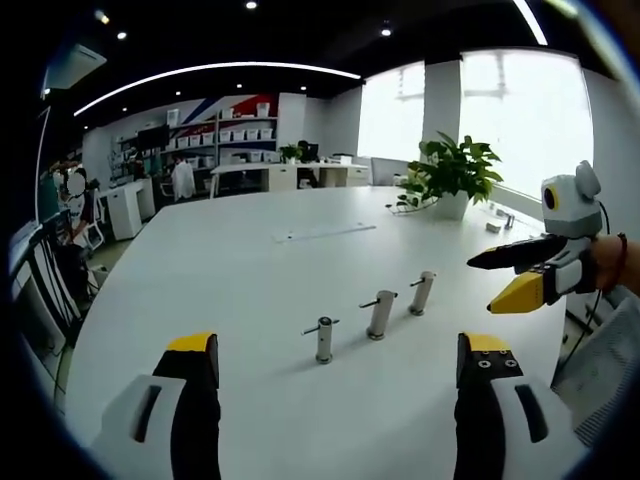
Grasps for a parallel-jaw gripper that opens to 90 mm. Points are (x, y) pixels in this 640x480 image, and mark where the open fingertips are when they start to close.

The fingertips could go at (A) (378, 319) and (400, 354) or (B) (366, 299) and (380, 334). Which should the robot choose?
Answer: B

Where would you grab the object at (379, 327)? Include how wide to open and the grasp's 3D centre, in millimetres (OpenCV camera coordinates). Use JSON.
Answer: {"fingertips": [[358, 307], [396, 329]], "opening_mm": 54, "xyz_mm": [51, 86, 229]}

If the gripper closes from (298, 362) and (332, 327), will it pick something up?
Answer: Yes

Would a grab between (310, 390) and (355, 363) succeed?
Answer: No

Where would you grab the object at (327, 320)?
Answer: [[306, 327], [342, 358]]

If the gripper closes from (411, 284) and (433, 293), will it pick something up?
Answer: Yes

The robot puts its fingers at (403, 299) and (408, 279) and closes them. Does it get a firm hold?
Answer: No

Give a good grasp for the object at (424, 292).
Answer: [[401, 290], [440, 296]]

